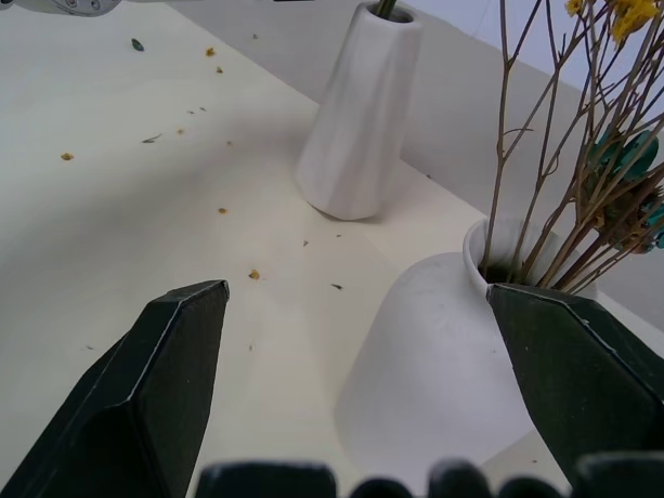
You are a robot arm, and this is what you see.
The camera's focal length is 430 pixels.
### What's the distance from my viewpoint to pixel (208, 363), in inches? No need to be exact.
Approximately 3 inches.

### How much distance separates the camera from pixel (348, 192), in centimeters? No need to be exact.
I'd say 34 centimeters.

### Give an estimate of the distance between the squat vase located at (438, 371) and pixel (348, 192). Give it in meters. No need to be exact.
They're about 0.20 meters apart.

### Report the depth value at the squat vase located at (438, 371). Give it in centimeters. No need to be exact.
16 centimeters, roughly.

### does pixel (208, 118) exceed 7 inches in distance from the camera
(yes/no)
yes

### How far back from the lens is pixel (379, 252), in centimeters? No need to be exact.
Looks like 35 centimeters.

